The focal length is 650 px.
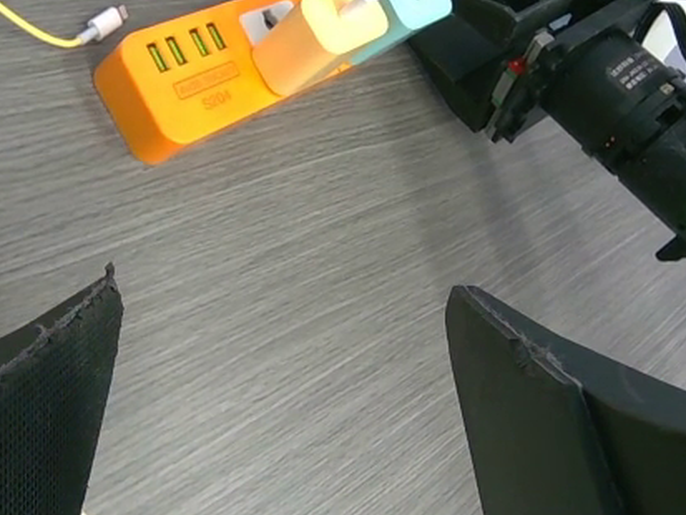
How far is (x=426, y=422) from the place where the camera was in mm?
350

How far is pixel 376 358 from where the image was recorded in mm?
337

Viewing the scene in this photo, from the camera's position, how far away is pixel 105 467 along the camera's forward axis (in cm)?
24.5

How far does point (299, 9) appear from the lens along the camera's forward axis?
0.253 m

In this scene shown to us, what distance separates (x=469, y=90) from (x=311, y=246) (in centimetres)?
13.3

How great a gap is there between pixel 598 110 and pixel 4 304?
0.285m

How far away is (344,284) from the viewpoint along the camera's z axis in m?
0.332

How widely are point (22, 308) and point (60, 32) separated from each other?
0.378ft

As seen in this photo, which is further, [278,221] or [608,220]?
[608,220]

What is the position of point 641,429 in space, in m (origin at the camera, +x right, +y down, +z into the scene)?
(0.032, 0.019, 0.074)

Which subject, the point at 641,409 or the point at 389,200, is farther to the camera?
the point at 389,200

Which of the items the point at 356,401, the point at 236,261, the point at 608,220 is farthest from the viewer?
the point at 608,220

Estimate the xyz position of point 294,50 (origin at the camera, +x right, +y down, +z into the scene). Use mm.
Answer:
(-20, -85, 263)

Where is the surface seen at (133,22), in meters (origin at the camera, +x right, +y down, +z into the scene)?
(-0.094, -0.106, 0.282)

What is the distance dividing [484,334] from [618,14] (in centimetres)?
27.4

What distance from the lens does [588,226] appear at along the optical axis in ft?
1.583

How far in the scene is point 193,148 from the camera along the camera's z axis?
0.952ft

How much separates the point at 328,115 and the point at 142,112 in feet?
0.390

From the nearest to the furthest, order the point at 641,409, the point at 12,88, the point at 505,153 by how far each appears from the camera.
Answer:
the point at 641,409 → the point at 12,88 → the point at 505,153

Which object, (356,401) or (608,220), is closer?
(356,401)

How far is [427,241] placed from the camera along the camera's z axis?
1.231 ft

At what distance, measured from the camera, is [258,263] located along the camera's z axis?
0.302m

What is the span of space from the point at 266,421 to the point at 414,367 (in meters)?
0.095
